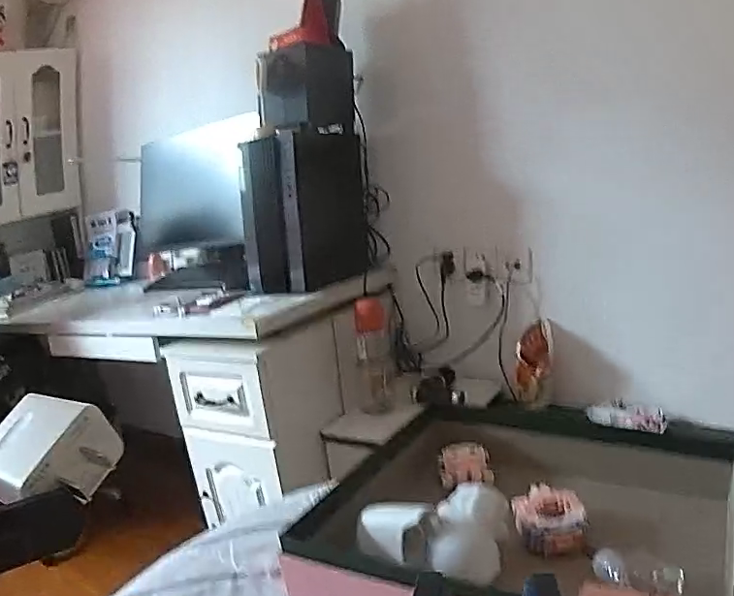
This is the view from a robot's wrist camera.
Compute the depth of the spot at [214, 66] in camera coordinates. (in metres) 1.829
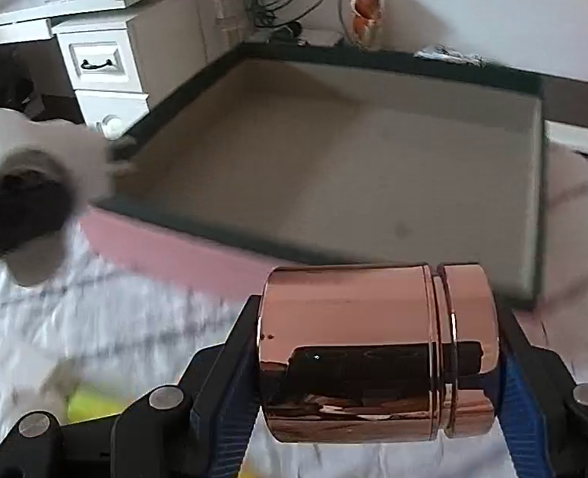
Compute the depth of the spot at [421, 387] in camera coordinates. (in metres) 0.092
